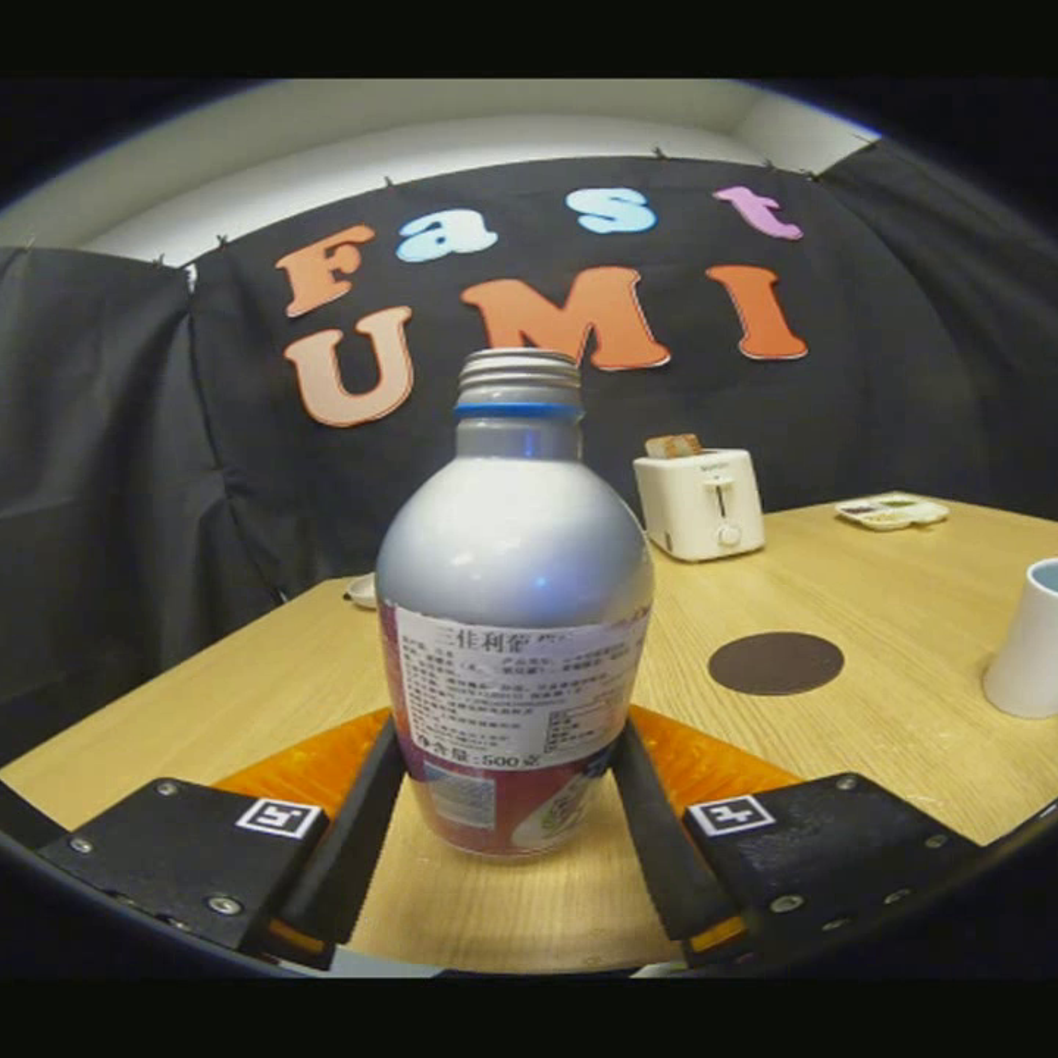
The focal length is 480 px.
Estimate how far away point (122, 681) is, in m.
0.788
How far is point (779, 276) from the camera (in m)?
0.744
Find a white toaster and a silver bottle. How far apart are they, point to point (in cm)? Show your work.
White toaster: at (700, 504), depth ~ 57.1 cm
Silver bottle: at (512, 617), depth ~ 9.1 cm
Difference in the image plane ~ 27.1 cm
Depth difference = 57.1 - 9.1 = 48.0 cm
Straight-line distance = sqrt(difference in the image plane**2 + depth difference**2) = sqrt(27.1**2 + 48.0**2) = 55.1 cm
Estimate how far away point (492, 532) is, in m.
0.094
